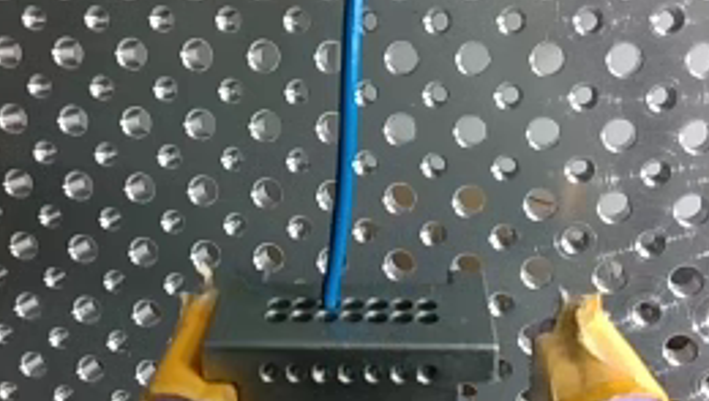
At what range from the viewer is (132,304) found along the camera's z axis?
261 millimetres

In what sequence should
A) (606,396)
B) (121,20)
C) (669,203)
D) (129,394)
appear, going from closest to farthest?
1. (606,396)
2. (669,203)
3. (121,20)
4. (129,394)

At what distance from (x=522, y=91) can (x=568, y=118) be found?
0.015 meters

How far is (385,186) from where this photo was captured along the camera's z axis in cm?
23.8

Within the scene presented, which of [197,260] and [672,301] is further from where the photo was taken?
[197,260]

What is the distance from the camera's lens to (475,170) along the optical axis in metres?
0.231

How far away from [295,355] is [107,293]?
159 millimetres

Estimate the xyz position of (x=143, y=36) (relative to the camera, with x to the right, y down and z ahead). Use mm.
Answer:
(-62, -48, 243)

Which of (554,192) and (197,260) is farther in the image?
(197,260)

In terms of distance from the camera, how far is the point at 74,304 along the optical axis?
26.6 centimetres

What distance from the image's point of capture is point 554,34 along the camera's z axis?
220 mm

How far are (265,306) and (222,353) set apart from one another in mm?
10

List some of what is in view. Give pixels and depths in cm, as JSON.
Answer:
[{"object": "dark connector", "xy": [355, 336], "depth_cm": 12.0}]

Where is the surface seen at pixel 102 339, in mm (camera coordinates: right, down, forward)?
(-81, 45, 266)

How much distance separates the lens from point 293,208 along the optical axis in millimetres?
244

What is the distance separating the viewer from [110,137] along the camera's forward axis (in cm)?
25.2

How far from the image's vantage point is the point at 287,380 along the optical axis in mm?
121

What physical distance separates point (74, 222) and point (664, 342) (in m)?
0.181
